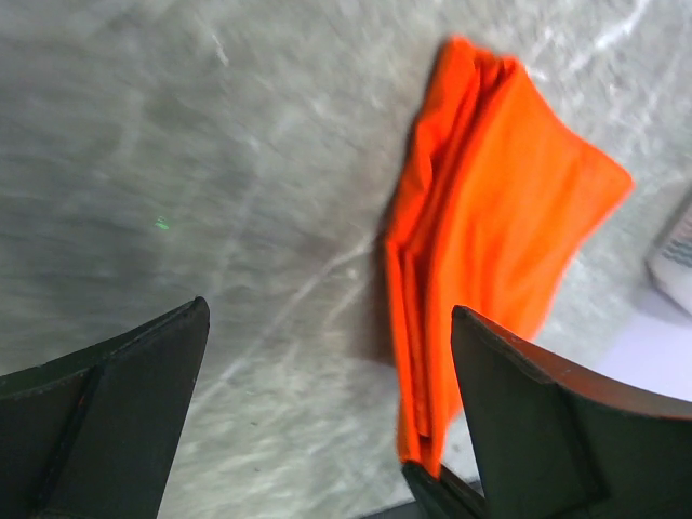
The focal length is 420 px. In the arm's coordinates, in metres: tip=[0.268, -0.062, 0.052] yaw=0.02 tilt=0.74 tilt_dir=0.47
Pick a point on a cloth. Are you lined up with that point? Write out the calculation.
Cloth: pixel (503, 191)
Where the gripper would land if lowered straight down: (262, 257)
Offset right in the image ≈ 0.136 m
Offset up in the image ≈ 0.001 m
Image right, in the arm's axes = (cos(yaw), sin(yaw)) = (cos(0.02), sin(0.02)) = (1.000, 0.020)
Image up, in the arm's axes = (-sin(yaw), cos(yaw)) = (-0.020, 1.000)
Move = offset right · image right + offset up · image up = 0.136 · (1.000, 0.020) + 0.001 · (-0.020, 1.000) = (0.136, 0.004) m
Target = tip + move = (0.268, -0.062) + (0.136, 0.004) = (0.404, -0.058) m
Length of the move = √(0.136² + 0.004²) = 0.136 m
Lined up (within 0.02 m)? 0.136 ≥ 0.02, so no
